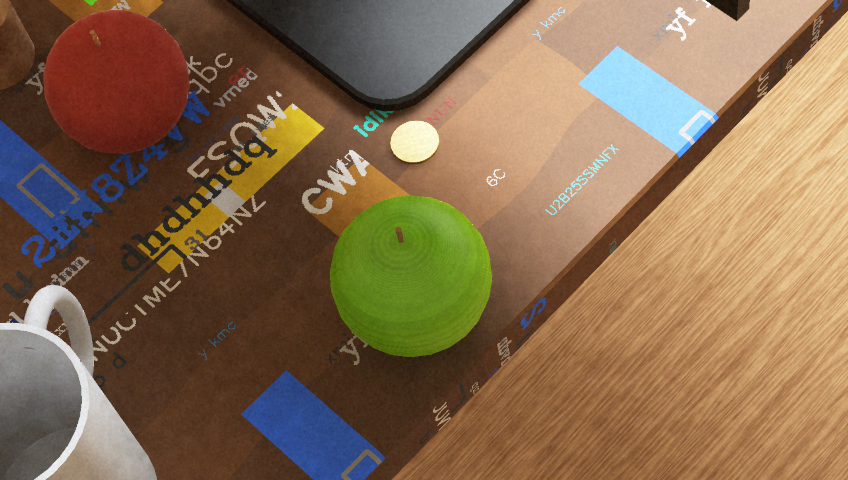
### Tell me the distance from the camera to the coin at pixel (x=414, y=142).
The depth is 0.86 meters.

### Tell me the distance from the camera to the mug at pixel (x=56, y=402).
The depth is 0.78 meters.

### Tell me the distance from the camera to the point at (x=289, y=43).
The depth is 0.89 meters.

